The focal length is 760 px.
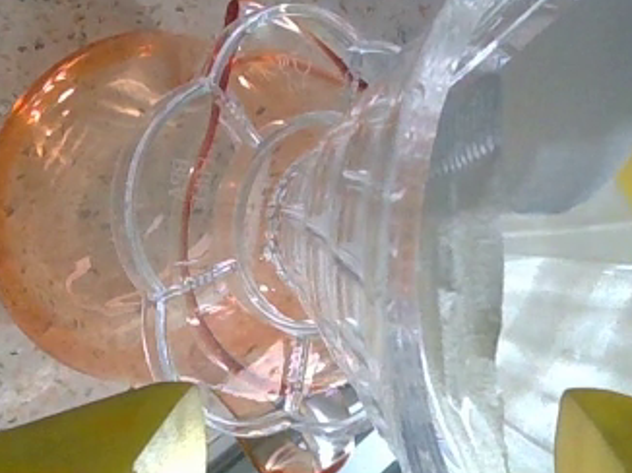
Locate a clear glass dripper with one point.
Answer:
(456, 247)

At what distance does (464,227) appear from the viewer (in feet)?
0.272

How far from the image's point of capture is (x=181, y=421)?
88 millimetres

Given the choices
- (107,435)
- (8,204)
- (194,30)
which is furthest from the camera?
(194,30)

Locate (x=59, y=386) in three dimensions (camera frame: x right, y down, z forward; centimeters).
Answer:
(-7.5, 4.4, 23.4)

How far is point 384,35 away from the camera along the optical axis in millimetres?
300

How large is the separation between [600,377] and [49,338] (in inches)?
6.06

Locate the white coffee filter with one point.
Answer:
[603, 101]

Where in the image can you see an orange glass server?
(76, 247)

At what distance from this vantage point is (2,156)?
0.213m

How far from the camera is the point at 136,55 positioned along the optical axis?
0.761ft

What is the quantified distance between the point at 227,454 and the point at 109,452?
8.17 inches

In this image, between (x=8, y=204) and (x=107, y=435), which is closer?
(x=107, y=435)

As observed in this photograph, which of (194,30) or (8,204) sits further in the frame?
(194,30)

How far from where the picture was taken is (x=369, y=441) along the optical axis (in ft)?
1.042

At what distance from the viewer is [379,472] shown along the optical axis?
32.4 centimetres

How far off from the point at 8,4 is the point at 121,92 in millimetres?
39

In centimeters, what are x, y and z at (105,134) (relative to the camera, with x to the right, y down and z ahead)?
(-6.3, -3.1, 23.0)

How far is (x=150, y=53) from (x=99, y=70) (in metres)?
0.018

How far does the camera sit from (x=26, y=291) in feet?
0.724
